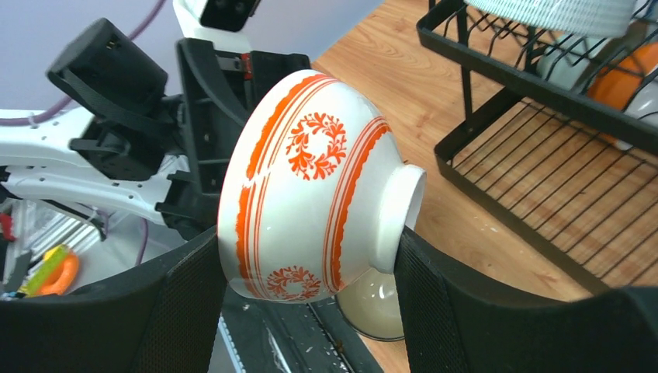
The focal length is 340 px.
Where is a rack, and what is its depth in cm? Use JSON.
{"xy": [528, 155], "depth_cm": 43.8}
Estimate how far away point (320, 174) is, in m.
0.115
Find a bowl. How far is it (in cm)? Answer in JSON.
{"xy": [320, 200], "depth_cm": 11.5}
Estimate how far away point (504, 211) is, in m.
0.365
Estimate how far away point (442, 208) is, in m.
0.449
